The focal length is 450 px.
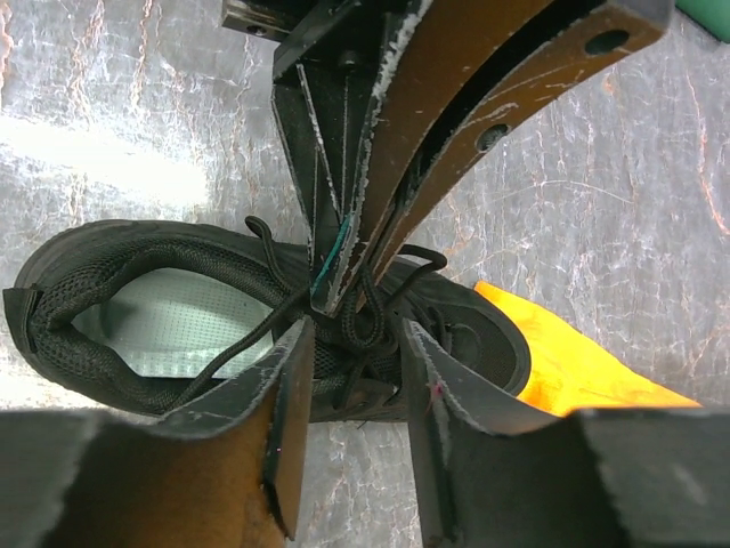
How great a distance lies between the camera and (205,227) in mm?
200

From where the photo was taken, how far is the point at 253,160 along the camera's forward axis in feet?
0.913

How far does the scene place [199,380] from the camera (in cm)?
17.6

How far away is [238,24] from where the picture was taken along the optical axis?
13.1 centimetres

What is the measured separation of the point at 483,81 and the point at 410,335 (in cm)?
7.2

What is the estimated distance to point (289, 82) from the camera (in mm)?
143

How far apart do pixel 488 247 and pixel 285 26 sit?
0.251 metres

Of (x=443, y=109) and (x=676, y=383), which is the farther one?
(x=676, y=383)

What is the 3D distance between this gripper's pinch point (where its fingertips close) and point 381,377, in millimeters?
47

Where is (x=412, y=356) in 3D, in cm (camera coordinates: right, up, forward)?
(1.4, -2.3, 12.3)

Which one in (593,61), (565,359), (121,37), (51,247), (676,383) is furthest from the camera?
(676,383)

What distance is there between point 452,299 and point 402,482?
13.6cm

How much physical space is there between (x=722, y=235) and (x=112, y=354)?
579 millimetres

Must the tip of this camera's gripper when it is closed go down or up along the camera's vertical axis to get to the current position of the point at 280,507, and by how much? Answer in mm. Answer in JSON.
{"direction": "down", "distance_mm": 26}

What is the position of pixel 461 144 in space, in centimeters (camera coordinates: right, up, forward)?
(2.5, 3.3, 11.2)

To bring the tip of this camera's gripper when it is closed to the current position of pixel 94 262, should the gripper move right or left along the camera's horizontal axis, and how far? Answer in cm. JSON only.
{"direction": "left", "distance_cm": 8.5}

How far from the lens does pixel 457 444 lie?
0.069m

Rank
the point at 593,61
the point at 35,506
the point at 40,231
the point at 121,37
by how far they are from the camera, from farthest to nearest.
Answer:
the point at 121,37 → the point at 40,231 → the point at 593,61 → the point at 35,506

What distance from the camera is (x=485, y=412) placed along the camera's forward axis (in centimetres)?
7.8

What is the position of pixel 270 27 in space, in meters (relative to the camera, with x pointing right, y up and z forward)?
(-0.028, 0.074, 0.133)

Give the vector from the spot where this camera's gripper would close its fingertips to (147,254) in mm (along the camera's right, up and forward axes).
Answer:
(-75, 28, 10)

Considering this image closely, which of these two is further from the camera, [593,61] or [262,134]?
[262,134]

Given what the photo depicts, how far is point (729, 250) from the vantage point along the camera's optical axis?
479 millimetres

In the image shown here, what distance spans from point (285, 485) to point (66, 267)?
0.340 ft

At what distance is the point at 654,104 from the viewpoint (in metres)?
0.446

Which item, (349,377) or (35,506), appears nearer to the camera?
(35,506)

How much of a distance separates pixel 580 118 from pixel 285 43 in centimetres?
35.2
